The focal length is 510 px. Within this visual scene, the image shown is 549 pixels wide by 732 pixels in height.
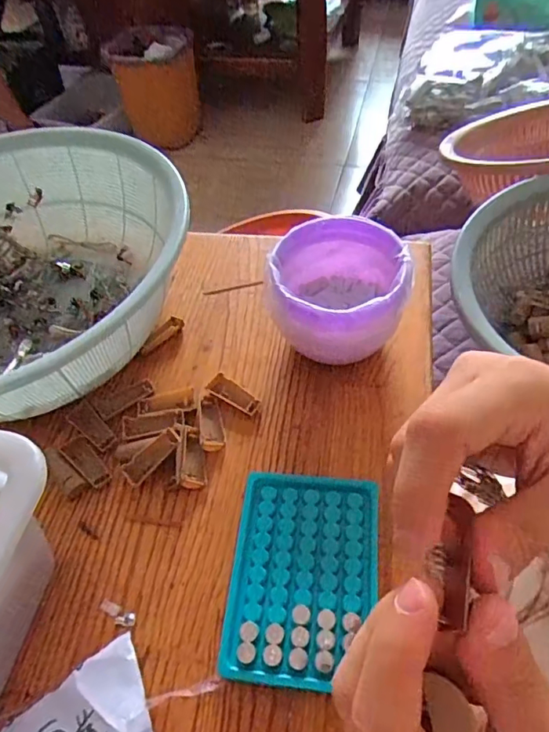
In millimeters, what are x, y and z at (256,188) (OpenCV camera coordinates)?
(-52, -524, 1509)

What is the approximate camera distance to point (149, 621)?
0.339 meters

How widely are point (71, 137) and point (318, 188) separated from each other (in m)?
1.156

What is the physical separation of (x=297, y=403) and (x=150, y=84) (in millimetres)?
1303

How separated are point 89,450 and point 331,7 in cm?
188.7

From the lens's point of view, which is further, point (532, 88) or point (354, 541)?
point (532, 88)

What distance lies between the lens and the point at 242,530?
36.2 centimetres

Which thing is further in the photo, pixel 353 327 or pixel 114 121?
pixel 114 121

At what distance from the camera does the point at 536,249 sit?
56.7 cm

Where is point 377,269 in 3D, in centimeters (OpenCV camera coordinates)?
(9.0, -8.5, 44.7)

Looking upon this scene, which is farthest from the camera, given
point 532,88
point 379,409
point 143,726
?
point 532,88

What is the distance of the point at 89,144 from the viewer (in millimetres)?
502

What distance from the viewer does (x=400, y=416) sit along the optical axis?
0.413 meters

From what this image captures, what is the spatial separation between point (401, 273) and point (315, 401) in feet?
0.411

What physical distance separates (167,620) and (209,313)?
0.270 m

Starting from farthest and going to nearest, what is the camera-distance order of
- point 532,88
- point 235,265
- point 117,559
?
point 532,88
point 235,265
point 117,559

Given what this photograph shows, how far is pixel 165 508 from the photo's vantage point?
0.382 m

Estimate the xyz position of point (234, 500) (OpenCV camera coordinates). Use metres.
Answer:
(-0.030, 0.101, 0.383)

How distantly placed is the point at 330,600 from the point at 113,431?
0.213 m

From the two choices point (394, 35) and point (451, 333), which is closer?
point (451, 333)

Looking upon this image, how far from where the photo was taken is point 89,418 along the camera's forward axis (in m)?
0.423

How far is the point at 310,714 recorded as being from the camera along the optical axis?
11.80 inches

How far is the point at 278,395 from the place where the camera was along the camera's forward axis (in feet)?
1.418
